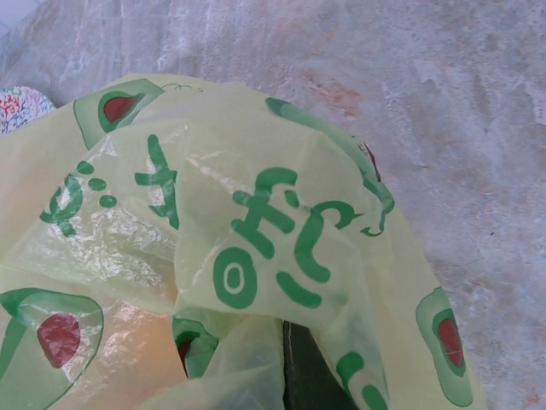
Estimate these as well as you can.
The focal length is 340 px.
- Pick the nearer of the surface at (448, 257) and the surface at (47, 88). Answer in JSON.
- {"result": "surface at (448, 257)"}
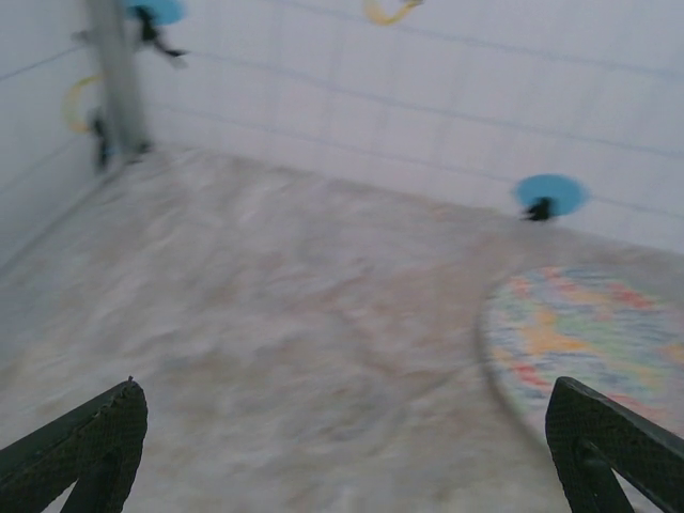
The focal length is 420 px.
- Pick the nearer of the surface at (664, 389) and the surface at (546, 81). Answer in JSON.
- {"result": "surface at (664, 389)"}
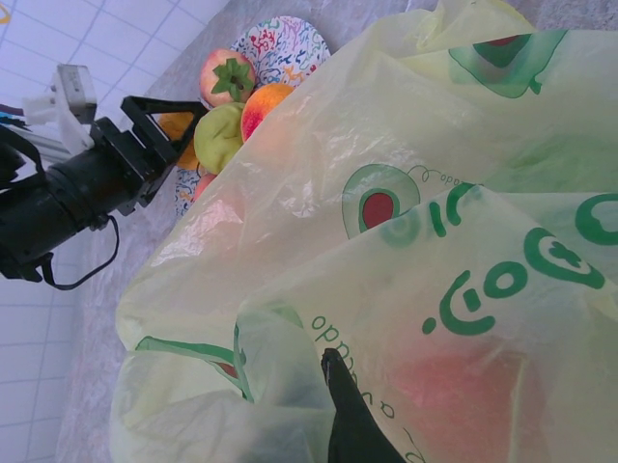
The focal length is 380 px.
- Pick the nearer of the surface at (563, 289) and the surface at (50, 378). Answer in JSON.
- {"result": "surface at (563, 289)"}
